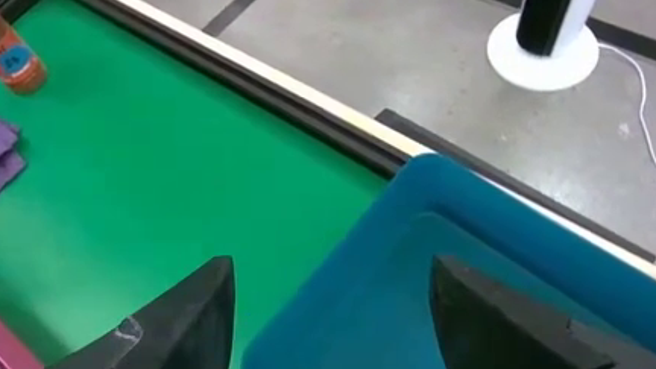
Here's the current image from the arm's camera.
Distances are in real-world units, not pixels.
The distance separating the point at (x=327, y=278) and the point at (x=600, y=255) is roughly sixteen centimetres.
The point at (x=433, y=91) is at a depth of one hundred fifty centimetres.
The point at (x=600, y=255) sits twenty-eight centimetres from the camera.
In the depth comparison of the point at (x=438, y=67) and the point at (x=512, y=211), the closer one is the point at (x=512, y=211).
Comparing the point at (x=327, y=278) with the point at (x=293, y=132), the nearer to the camera is the point at (x=327, y=278).
The distance of the point at (x=512, y=211) from the point at (x=438, y=67) is about one hundred thirty centimetres.
Relative to the camera, the point at (x=346, y=189) sits at a depth of forty centimetres.
